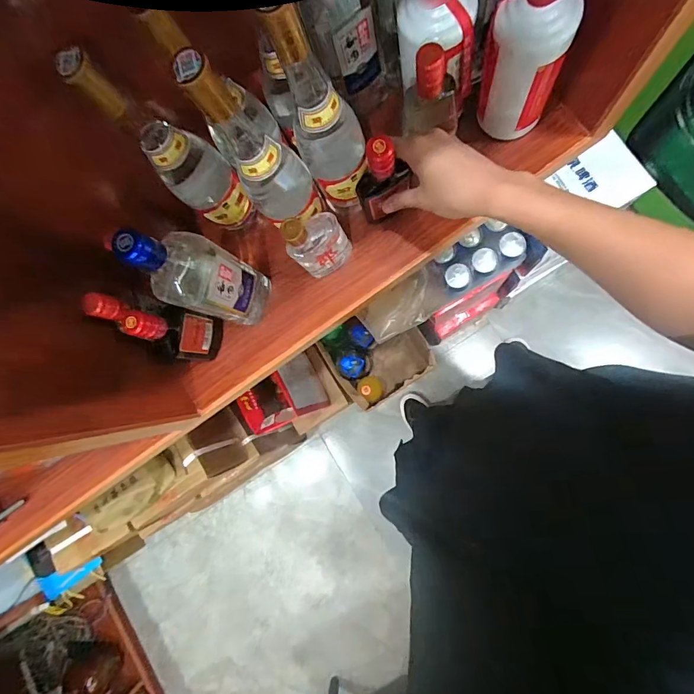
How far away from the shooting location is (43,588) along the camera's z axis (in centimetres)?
142.2

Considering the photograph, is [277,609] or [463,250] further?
[277,609]

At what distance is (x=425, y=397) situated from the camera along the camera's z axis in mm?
1497

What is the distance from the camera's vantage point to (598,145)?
0.790 m

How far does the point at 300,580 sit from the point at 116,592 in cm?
79.3

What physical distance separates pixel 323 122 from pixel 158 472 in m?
0.818

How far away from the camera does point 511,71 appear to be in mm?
400

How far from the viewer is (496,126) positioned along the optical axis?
0.472 meters

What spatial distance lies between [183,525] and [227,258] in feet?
5.200

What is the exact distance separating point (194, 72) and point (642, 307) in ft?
1.288

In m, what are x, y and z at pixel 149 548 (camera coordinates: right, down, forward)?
(-0.833, 0.851, 1.658)

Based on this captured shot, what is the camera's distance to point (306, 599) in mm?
1578

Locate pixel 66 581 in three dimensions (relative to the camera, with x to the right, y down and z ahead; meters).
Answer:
(-1.031, 0.859, 1.441)

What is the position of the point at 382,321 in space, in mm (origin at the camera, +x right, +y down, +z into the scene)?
(87, -62, 950)

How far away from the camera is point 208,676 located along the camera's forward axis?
5.108ft

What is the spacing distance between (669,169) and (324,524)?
1.665 meters

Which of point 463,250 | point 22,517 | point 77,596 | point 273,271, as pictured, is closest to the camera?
point 273,271

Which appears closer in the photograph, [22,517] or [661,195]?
[22,517]

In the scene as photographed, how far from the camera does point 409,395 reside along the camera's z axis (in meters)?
1.482

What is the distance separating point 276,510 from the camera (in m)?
1.618

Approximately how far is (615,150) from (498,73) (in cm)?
54.7

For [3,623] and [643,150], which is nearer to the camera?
[643,150]

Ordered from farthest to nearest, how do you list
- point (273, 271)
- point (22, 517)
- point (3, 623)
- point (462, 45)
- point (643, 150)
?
point (3, 623)
point (643, 150)
point (22, 517)
point (273, 271)
point (462, 45)
